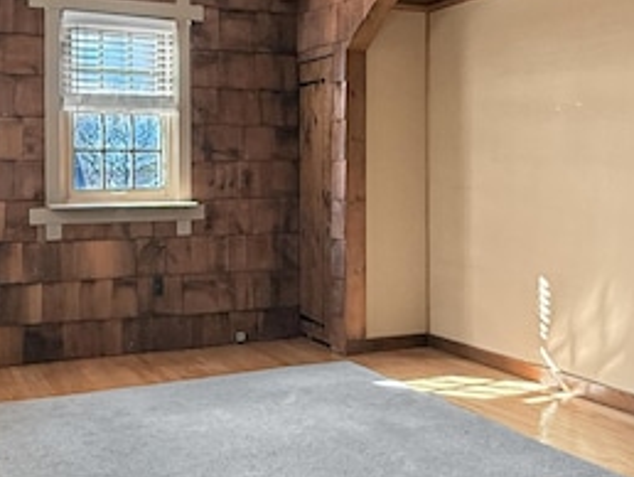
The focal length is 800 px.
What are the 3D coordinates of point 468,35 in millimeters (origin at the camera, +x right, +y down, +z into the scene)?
(940, -1289, 5144)

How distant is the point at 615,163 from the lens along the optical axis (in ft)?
13.9

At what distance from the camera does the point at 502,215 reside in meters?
4.95

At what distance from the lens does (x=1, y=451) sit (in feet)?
10.8

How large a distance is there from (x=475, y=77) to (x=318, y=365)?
6.69ft

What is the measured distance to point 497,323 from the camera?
500 cm

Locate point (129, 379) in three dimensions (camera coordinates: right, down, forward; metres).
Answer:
(-1.09, 0.81, 4.55)

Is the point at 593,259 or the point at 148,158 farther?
the point at 148,158

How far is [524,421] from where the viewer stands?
3961 millimetres

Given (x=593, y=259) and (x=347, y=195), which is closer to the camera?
(x=593, y=259)

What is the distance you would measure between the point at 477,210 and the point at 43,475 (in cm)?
313

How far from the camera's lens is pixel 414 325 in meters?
5.55

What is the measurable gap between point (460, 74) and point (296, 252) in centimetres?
164

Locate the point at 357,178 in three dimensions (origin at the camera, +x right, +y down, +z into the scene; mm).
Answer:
(245, -392, 5203)

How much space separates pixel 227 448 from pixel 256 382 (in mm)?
1086

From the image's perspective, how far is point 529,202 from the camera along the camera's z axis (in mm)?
4757

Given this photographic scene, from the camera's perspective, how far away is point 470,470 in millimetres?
3237

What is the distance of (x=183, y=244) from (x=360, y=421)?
2.00m

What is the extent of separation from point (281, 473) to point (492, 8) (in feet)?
10.3

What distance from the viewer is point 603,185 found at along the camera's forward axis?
4.30 m
